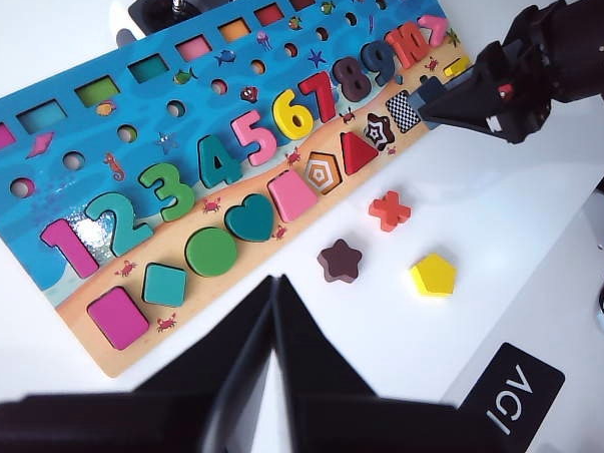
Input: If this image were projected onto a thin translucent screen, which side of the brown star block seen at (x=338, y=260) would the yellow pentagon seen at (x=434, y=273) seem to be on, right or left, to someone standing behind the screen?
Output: left
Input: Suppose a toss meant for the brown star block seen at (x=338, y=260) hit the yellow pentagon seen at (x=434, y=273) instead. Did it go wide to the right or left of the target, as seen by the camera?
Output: right
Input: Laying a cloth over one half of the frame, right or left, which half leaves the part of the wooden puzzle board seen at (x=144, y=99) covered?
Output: left
